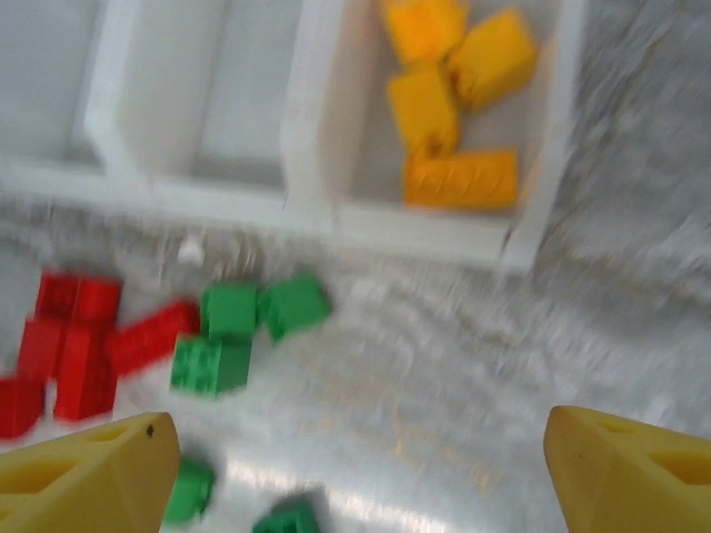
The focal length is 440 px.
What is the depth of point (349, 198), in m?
0.278
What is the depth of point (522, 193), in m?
0.228
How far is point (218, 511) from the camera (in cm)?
28.5
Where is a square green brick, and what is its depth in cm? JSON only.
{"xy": [228, 305], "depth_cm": 27.0}
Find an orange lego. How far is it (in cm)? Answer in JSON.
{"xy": [470, 180], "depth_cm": 25.0}
